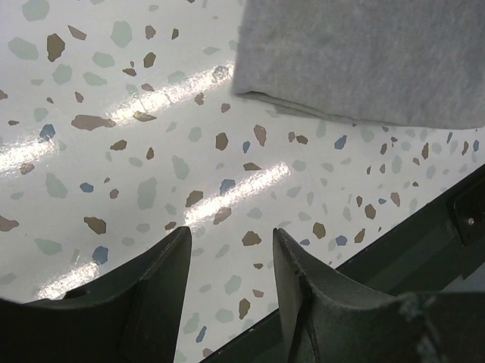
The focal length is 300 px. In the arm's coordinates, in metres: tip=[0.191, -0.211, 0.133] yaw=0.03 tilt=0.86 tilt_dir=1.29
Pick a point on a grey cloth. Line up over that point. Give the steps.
Grey cloth: at (402, 62)
Going straight down, the gripper lands at: (191, 206)
Gap right in the picture ≈ 0.220 m
Gap up in the picture ≈ 0.147 m
Picture right, in the arm's axes = (cos(yaw), sin(yaw)) = (cos(0.03), sin(0.03)) = (1.000, 0.030)
Picture up, in the arm's axes = (-sin(yaw), cos(yaw)) = (-0.030, 1.000)
Move = gap right × picture right + gap up × picture up = 0.220 × (1.000, 0.030) + 0.147 × (-0.030, 1.000) = (0.216, 0.154) m
New position = tip + move = (0.191, -0.211) + (0.216, 0.154) = (0.407, -0.057) m
Distance to move = √(0.216² + 0.154²) = 0.265 m
Lined up before the move (within 0.02 m)? 0.265 ≥ 0.02, so no
